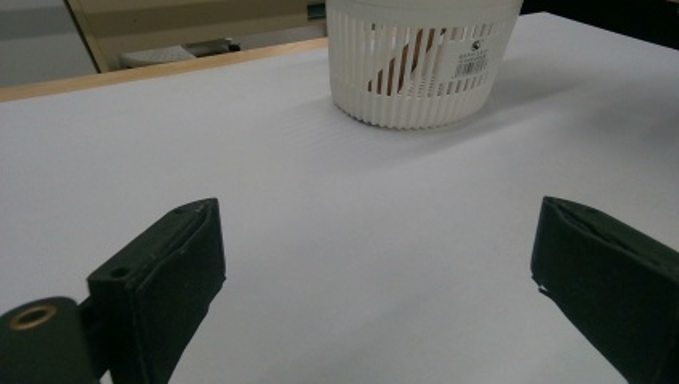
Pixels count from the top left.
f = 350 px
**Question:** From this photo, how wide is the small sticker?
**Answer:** 2.6 cm

